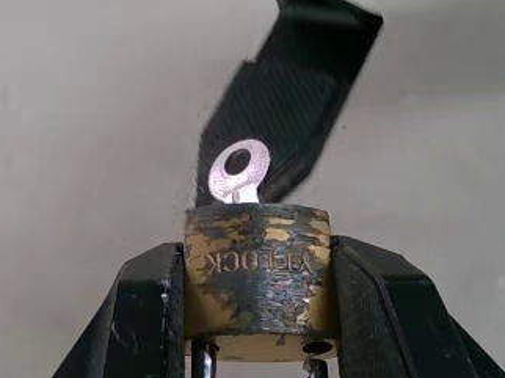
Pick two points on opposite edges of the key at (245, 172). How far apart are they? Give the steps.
True size ≈ 1.0 cm
Edges: (213, 162), (263, 178)
Size in the image = √((263 - 213)² + (178 - 162)²) = 52 px
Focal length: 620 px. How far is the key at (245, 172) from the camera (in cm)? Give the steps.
Distance = focal length × true size / size in the image = 620 × 1.0 / 52 = 11.9 cm
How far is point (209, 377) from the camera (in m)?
0.090
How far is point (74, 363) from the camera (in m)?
0.074
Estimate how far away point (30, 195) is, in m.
0.215
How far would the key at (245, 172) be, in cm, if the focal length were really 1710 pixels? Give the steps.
Distance = focal length × true size / size in the image = 1710 × 1.0 / 52 = 32.9 cm
